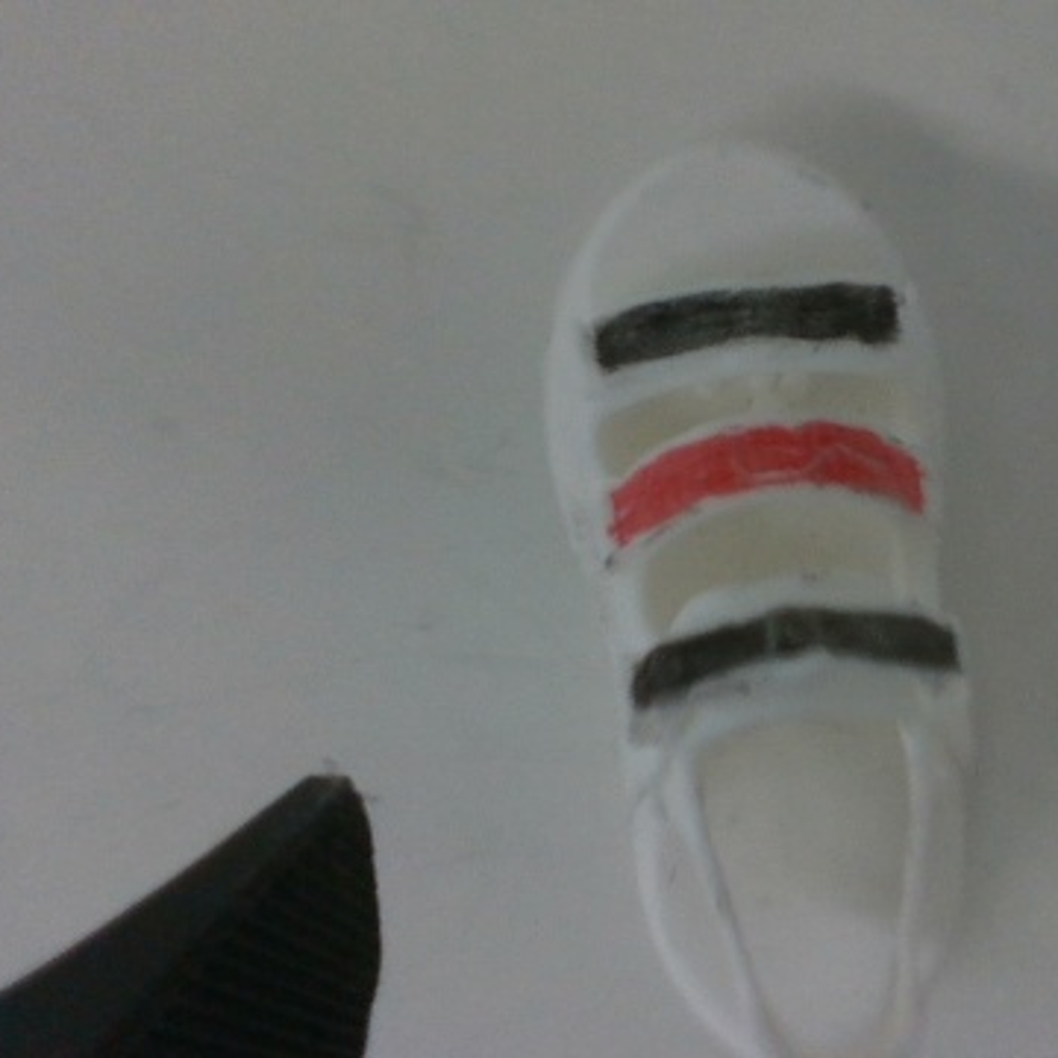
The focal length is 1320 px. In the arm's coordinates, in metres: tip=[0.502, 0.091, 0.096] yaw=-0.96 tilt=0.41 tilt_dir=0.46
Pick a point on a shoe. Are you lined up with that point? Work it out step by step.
Shoe: pixel (768, 621)
Going straight down, the gripper lands at: (721, 794)
Error right in the image ≈ 0.006 m
Error up in the image ≈ 0.024 m
Image right, in the arm's axes = (cos(yaw), sin(yaw)) = (cos(-0.96), sin(-0.96)) = (0.574, -0.819)
Image up, in the arm's axes = (-sin(yaw), cos(yaw)) = (0.819, 0.574)
Move = error right × image right + error up × image up = 0.006 × (0.574, -0.819) + 0.024 × (0.819, 0.574) = (0.023, 0.009) m
New position = tip + move = (0.502, 0.091) + (0.023, 0.009) = (0.525, 0.100) m
Distance to move = √(0.023² + 0.009²) = 0.025 m
Lined up (within 0.02 m)? 0.025 ≥ 0.02, so no
